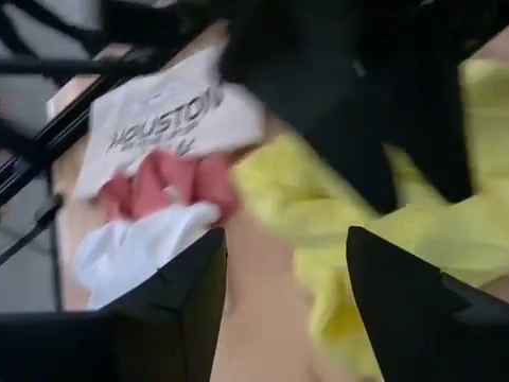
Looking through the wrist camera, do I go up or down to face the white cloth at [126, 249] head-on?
That's a move down.

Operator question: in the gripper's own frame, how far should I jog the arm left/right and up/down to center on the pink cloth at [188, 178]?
Shift 0.087 meters to the left and 0.060 meters down.

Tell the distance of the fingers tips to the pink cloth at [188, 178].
Distance is 0.265 meters.

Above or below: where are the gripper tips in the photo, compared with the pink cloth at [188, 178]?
The gripper tips appear below the pink cloth at [188, 178] in the photo.

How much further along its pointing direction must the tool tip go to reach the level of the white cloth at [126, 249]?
I'd say 0.181 meters.

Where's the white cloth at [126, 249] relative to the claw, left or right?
I'm going with left.

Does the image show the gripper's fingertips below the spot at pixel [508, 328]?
No.

